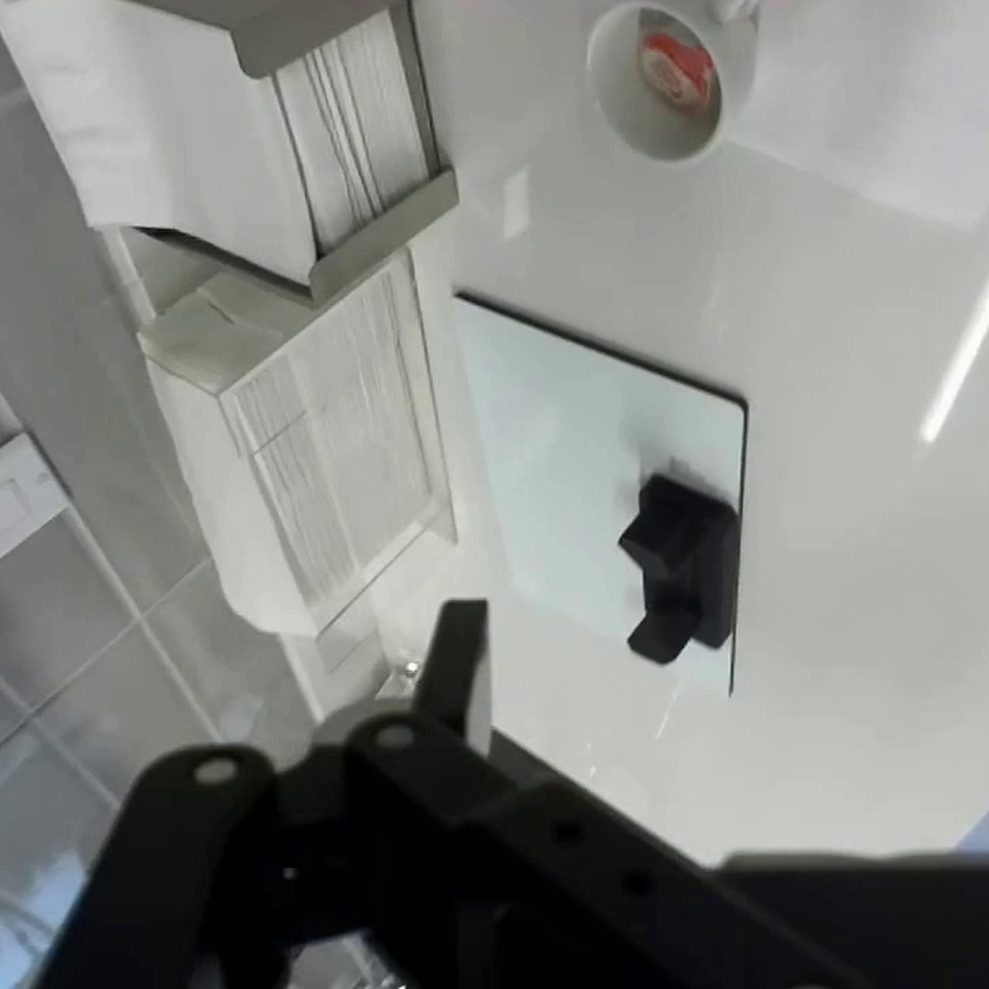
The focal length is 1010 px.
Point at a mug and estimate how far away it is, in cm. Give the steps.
Position in the image: (706, 94)
Endpoints: (588, 82), (753, 82)
Apparent size = 753 - 588 = 165 px
Actual size ≈ 6.1 cm
Depth = focal length × actual size / apparent size = 1010 × 6.1 / 165 = 37.3 cm
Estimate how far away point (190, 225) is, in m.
0.530
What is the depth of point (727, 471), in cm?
56.3
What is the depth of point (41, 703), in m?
0.736
